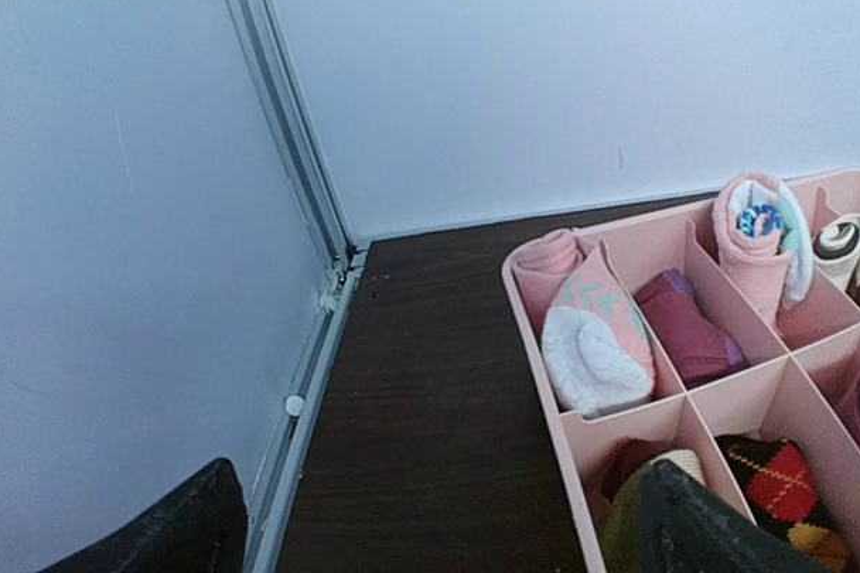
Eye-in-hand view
With depth held fixed, what translation aligns the gripper with the sock near (771, 473) (centimetres)? Leave out the unit. Positive means left and up.
Answer:
[-14.6, -6.9]
Is the pink tray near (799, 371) on the left or right of the gripper as seen in the photo?
Answer:
right
How far must the end effector move forward until its tips are level with the pink tray (centimetres)? Leave out the unit.
Answer:
6.8
How much further along its pointing direction must the tool tip go to reach the level of the sock near (771, 473) (centimetres)? Leave out the unit.
Answer:
4.2
